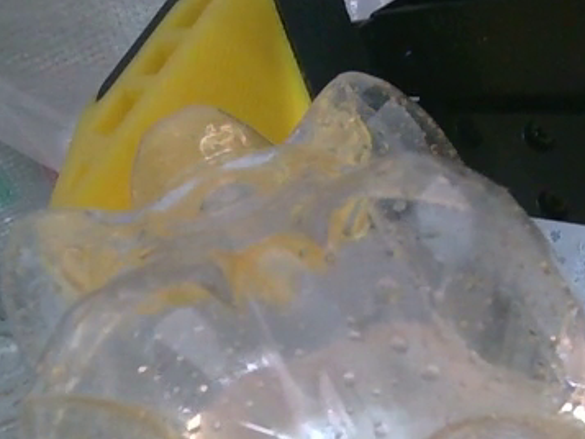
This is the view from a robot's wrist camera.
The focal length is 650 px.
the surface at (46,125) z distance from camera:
25.8 cm.
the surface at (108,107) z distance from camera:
11.5 cm.
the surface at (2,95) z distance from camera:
24.7 cm.
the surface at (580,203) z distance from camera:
11.8 cm.
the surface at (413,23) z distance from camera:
12.7 cm.
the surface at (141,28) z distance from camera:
23.4 cm.
